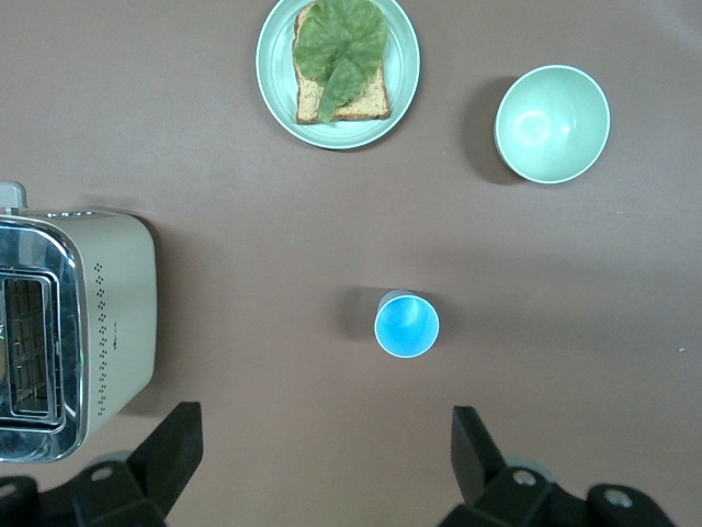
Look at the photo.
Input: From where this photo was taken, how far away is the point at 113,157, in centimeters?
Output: roughly 55.3 centimeters
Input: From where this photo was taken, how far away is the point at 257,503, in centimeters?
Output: roughly 63.7 centimeters
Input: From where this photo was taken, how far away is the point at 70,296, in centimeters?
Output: roughly 40.1 centimeters
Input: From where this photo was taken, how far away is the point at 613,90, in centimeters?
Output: roughly 54.2 centimeters
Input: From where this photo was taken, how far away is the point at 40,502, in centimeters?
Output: roughly 10.0 centimeters
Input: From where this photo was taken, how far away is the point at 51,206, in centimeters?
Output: roughly 56.3 centimeters
